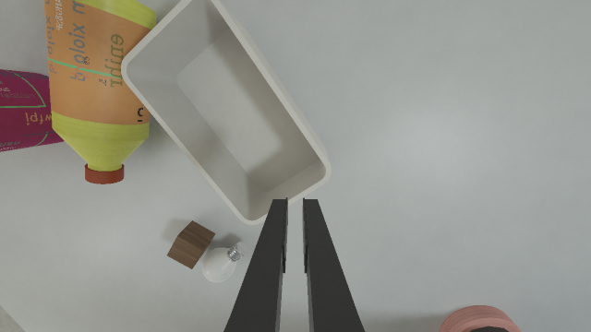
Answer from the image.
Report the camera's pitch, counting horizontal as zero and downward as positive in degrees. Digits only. 73
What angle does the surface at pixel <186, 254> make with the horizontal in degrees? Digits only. 0
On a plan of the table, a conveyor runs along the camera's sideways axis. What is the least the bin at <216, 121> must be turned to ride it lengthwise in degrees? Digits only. 55
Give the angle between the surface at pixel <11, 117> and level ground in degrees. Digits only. 90
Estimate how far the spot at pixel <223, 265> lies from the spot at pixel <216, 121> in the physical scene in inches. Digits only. 6
